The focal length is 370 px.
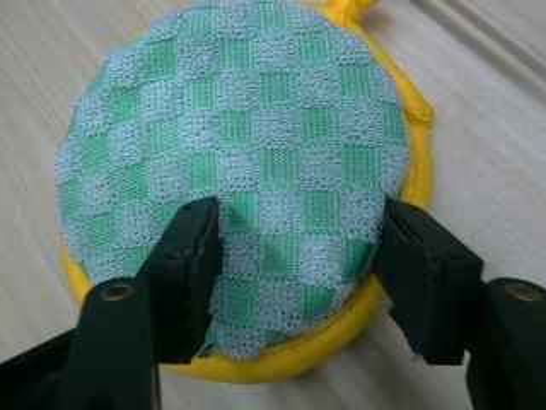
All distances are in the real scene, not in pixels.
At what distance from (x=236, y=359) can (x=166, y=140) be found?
0.063m

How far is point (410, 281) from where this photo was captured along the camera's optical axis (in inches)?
2.97

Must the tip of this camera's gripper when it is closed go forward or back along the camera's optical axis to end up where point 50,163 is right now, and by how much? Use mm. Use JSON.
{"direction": "forward", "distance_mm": 35}

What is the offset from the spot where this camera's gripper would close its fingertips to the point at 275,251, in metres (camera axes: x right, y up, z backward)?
(-0.006, -0.004, 0.026)

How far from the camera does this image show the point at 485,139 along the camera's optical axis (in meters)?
0.122

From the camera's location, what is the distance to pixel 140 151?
0.109 meters

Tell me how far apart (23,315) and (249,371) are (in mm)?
94

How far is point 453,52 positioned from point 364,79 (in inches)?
2.36

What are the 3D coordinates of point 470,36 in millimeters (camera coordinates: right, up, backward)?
(69, 58, -129)

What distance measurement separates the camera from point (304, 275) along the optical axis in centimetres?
9.6

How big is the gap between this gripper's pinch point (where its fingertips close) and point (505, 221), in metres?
0.066

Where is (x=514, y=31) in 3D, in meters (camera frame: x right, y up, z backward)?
(0.082, 0.059, -0.127)

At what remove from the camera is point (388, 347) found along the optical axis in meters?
0.114

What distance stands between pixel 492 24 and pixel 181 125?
0.367ft

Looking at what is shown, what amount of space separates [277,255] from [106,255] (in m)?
0.044

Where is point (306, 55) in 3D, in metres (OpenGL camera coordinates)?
(0.009, 0.041, -0.103)

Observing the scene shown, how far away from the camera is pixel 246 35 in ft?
0.361

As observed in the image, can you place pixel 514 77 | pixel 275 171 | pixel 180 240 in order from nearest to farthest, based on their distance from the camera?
pixel 180 240 → pixel 275 171 → pixel 514 77

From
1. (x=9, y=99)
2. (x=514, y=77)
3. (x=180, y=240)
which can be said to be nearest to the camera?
(x=180, y=240)

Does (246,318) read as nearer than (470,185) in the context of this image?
Yes

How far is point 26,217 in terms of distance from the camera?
14.5 centimetres

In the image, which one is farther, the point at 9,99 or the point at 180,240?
the point at 9,99

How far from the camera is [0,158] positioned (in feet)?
0.501

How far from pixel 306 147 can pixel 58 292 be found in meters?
0.107

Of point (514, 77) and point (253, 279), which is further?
point (514, 77)

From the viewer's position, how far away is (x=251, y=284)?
0.087 m

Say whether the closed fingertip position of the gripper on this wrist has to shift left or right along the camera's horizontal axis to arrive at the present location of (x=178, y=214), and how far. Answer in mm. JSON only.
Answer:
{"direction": "left", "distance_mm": 28}
